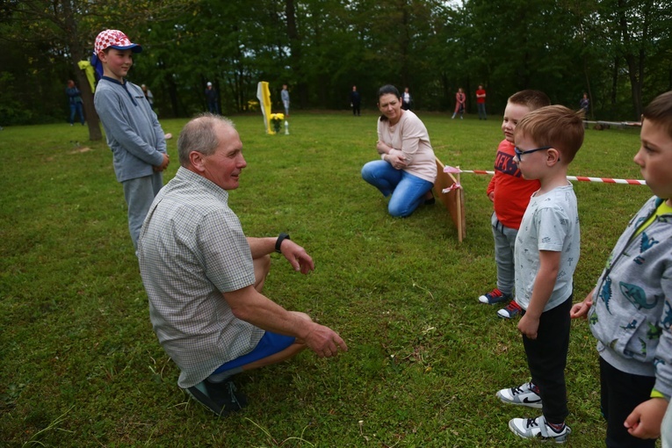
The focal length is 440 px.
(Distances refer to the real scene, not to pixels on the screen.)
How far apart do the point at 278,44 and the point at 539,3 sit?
1689 centimetres

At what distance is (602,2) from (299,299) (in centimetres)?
2452

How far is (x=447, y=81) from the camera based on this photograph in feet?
117

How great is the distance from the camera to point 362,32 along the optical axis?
32500 mm

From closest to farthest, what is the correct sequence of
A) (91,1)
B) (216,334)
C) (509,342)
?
(216,334) → (509,342) → (91,1)

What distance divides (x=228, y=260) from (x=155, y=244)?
1.32ft

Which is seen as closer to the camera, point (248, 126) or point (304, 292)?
point (304, 292)

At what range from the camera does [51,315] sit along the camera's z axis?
354 cm

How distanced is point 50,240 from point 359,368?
4305 mm

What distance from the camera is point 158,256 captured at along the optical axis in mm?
2115

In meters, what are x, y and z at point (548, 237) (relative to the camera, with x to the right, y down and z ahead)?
(0.88, 0.06, 1.81)

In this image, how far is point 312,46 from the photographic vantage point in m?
30.8

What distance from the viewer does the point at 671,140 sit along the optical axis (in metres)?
1.25

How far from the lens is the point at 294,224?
17.5 ft

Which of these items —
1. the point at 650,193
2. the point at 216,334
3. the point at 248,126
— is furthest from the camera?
the point at 248,126

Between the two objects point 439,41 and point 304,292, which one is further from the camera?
point 439,41

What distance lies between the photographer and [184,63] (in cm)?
2850

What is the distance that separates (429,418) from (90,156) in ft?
34.4

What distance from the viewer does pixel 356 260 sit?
168 inches

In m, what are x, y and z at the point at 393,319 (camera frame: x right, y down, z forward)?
(0.44, 0.72, 3.29)

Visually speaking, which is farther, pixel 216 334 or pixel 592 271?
pixel 592 271

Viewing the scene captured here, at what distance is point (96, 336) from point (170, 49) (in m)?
29.1

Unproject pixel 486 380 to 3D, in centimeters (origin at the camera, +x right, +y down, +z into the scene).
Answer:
(91, 95, 263)
